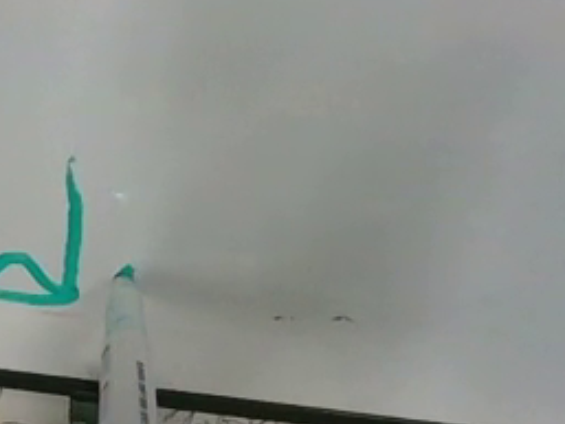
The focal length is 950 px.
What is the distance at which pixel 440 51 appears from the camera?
0.605ft

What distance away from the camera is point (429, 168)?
7.76 inches

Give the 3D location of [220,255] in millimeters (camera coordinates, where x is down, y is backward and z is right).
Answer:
(10, -210, -14)

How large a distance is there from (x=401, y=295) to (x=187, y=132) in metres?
0.059

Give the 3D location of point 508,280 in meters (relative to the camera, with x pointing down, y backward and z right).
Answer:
(0.015, -0.210, 0.047)

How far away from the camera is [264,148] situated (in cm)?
19.6

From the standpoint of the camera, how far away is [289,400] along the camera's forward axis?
0.756 ft

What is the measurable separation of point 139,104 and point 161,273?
4.1 cm

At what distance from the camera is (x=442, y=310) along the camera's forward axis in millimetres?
215

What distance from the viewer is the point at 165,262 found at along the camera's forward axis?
0.211m

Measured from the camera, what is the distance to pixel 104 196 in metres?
0.203

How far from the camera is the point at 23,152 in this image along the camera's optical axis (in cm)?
19.7

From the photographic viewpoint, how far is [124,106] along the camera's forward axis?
0.192 m

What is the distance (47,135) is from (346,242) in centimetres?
6.7

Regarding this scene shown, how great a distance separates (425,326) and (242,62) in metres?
0.073

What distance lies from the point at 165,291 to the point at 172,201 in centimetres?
2.4

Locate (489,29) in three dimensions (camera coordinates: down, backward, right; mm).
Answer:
(-32, -182, 36)

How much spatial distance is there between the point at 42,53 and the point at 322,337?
8.8 cm
